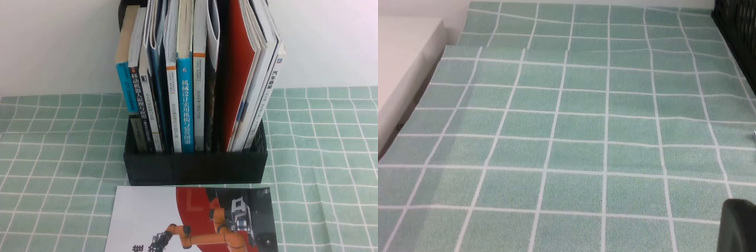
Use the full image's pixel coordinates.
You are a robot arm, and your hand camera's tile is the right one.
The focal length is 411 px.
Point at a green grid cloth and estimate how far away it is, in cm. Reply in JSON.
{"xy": [582, 127], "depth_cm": 37.4}
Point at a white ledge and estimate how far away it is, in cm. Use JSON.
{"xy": [398, 59], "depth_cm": 44.4}
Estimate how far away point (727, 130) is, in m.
0.379
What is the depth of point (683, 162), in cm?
34.5
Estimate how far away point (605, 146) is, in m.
0.356
